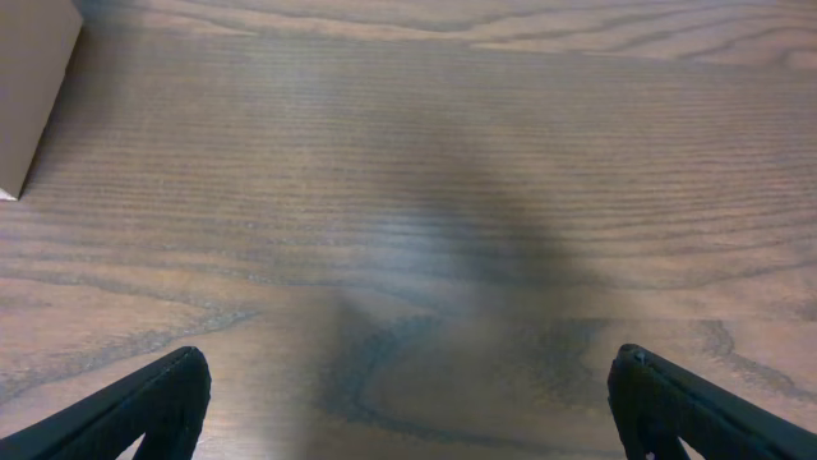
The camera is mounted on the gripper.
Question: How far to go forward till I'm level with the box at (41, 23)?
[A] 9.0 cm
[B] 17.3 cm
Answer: B

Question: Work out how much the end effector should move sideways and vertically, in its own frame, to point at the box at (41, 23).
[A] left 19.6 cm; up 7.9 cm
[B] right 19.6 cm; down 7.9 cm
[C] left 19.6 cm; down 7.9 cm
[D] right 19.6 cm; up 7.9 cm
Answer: A

